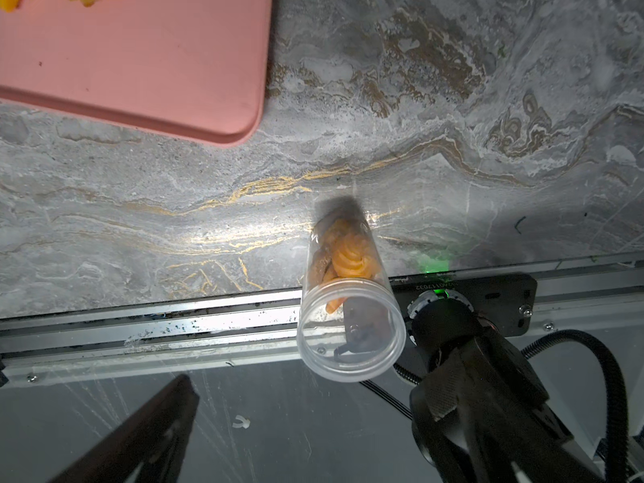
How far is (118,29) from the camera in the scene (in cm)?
20.2

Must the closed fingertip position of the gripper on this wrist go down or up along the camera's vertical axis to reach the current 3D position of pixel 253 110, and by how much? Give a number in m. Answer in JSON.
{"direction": "up", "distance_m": 0.148}

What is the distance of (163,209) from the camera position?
10.13 inches

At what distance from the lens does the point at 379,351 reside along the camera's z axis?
169 millimetres

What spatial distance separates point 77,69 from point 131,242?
0.14m

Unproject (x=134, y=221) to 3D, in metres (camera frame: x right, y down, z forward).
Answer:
(-0.179, -0.018, 0.263)

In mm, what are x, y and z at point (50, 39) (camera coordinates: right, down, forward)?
(-203, -141, 205)

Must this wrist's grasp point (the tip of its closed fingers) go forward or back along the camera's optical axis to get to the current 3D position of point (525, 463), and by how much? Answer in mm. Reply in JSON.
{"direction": "back", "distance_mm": 29}

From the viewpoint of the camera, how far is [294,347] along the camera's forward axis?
313mm

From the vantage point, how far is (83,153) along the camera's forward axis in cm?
24.0

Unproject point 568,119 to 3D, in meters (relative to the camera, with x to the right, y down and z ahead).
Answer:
(0.207, -0.095, 0.218)

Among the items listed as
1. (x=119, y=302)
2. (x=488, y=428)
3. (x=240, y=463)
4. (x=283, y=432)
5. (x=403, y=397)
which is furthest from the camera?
(x=240, y=463)

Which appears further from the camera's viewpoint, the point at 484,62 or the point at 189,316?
the point at 189,316

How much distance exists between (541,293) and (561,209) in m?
0.09

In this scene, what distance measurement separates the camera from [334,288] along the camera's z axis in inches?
6.56

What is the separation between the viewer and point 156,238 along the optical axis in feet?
0.88

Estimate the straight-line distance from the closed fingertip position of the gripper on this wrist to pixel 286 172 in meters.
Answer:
0.18

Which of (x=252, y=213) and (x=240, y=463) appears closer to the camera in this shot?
(x=252, y=213)

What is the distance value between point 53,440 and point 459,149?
0.61 m

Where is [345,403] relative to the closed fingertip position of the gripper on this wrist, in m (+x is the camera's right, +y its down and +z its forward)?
(0.027, 0.144, 0.251)

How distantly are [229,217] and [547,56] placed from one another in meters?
0.29

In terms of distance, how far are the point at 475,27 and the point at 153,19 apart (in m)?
0.24

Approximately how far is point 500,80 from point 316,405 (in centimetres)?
37.5

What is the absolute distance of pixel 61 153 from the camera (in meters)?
0.24

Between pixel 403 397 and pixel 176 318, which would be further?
pixel 403 397

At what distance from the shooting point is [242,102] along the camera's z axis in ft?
0.72

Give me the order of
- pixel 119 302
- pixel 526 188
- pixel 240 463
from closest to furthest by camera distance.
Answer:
pixel 526 188 < pixel 119 302 < pixel 240 463
